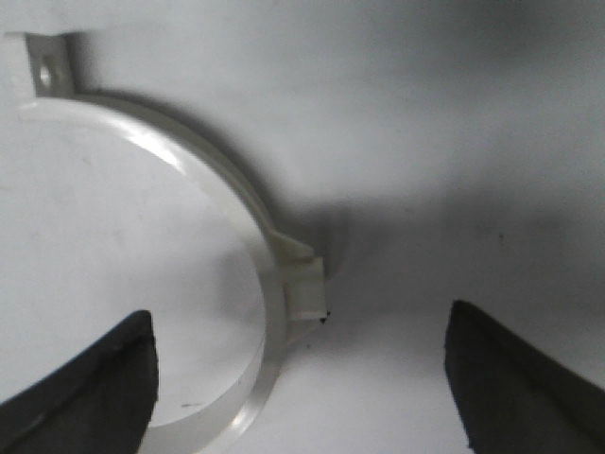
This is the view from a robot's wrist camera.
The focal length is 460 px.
Q1. I need to know which is nearer the camera, pixel [576, 184] or pixel [22, 81].
a. pixel [22, 81]
b. pixel [576, 184]
A1. a.

Q2. Can you measure pixel [395, 305] to pixel [463, 133]?
a. 0.059 m
b. 0.112 m
c. 0.031 m
d. 0.016 m
A2. a.

Q3. Tell me the distance from the viewpoint to pixel [90, 323].
a. 0.104 m
b. 0.157 m
c. 0.069 m
A3. b.

Q4. how far away is pixel [167, 118] from the camera in this shot
a. 0.073 m
b. 0.136 m
A4. b.

Q5. From where this photo was taken, how far away is pixel [395, 305]?
a. 0.155 m
b. 0.334 m
A5. a.

Q6. How much distance separates the camera from pixel [492, 251]?
a. 0.149 m
b. 0.079 m
A6. a.

Q7. Could you work out the distance between pixel [167, 118] and pixel [22, 81]?
a. 0.074 m
b. 0.018 m
c. 0.037 m
A7. c.

